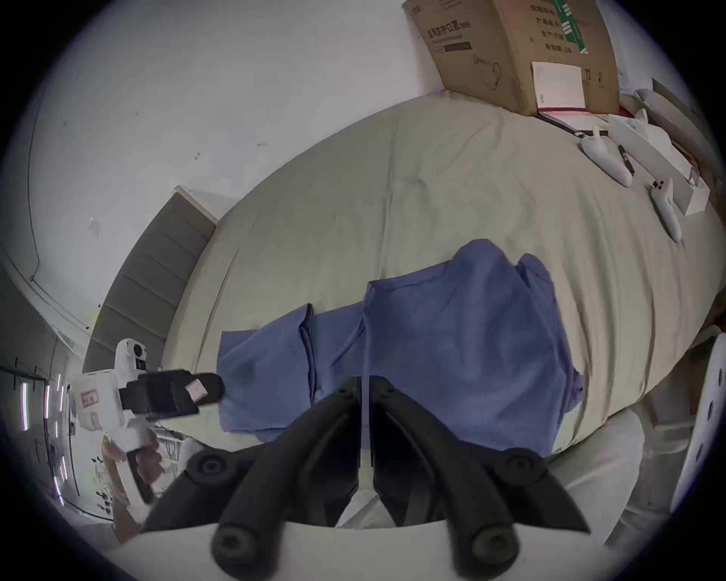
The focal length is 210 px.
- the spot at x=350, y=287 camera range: 291 millimetres.
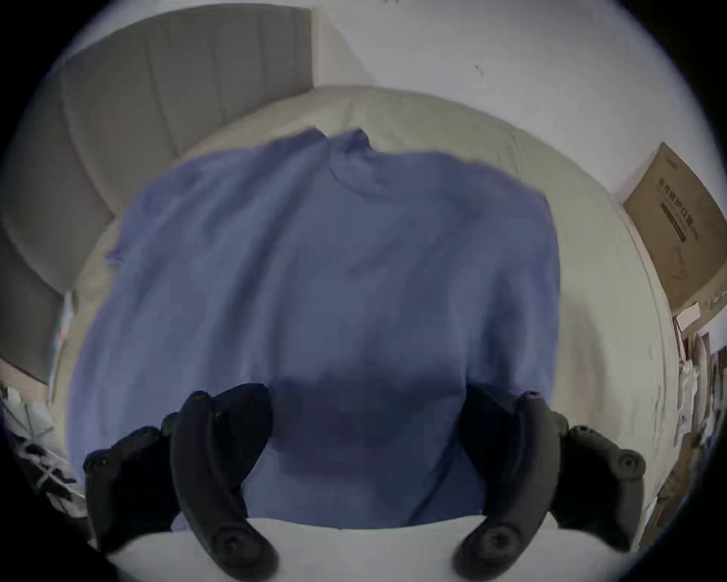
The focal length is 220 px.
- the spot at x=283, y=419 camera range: 116 millimetres.
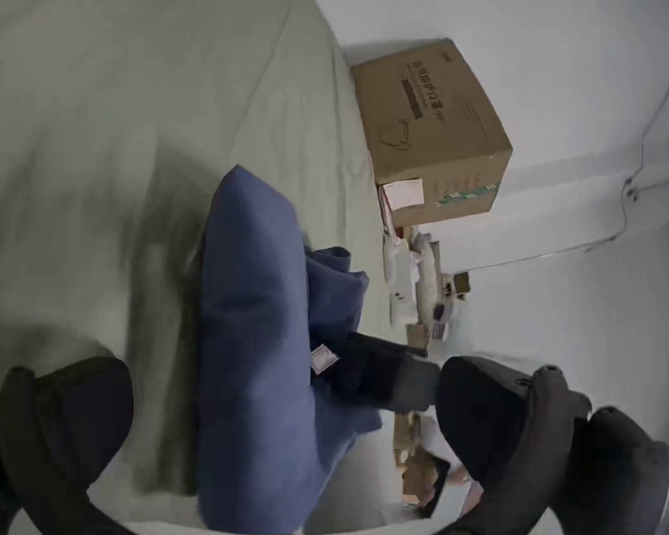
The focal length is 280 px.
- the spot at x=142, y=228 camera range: 97 millimetres.
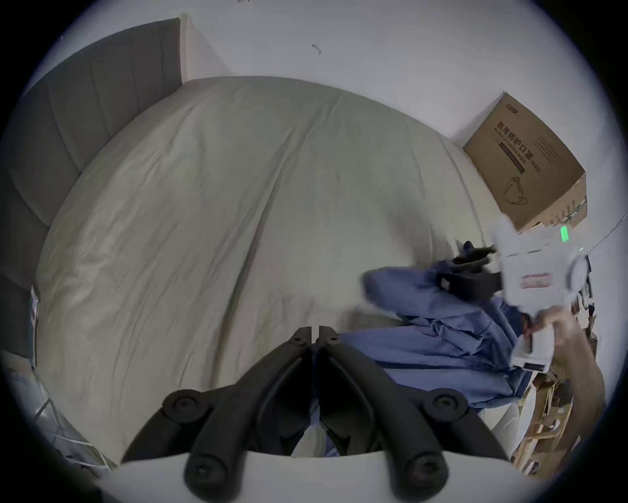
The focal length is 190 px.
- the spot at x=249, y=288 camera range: 186 millimetres.
